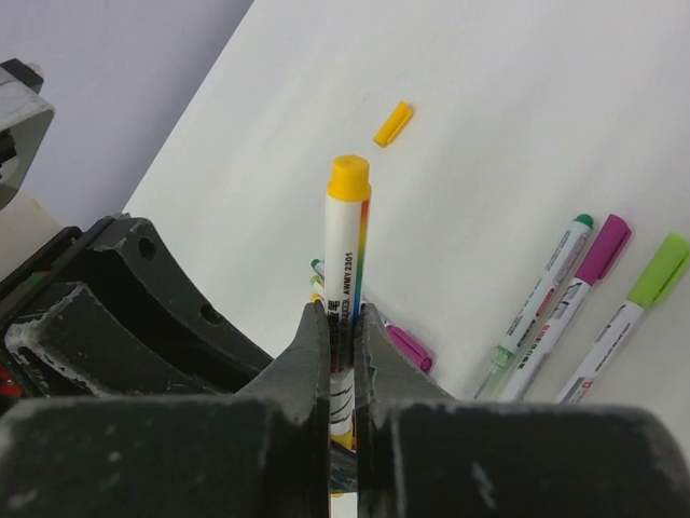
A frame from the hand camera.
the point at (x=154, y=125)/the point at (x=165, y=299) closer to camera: the point at (x=165, y=299)
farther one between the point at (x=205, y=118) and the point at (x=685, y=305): the point at (x=205, y=118)
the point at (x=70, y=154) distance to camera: 64.7 centimeters
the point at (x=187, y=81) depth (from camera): 69.4 centimeters
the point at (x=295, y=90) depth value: 51.3 centimeters
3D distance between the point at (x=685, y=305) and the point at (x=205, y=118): 57.1 centimeters
